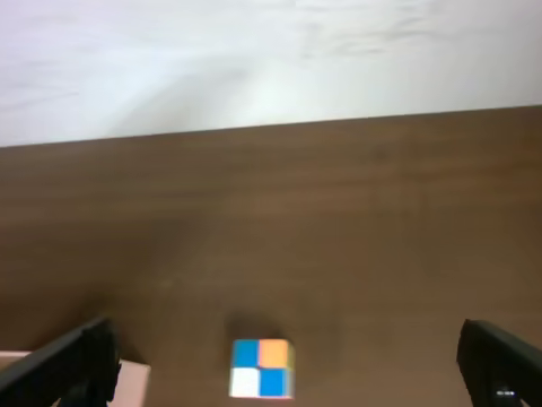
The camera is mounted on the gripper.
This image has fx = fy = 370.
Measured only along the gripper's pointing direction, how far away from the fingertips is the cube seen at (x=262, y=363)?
173 mm
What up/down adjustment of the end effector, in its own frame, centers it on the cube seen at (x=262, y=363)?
down 204 mm
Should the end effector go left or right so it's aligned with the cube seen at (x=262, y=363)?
left
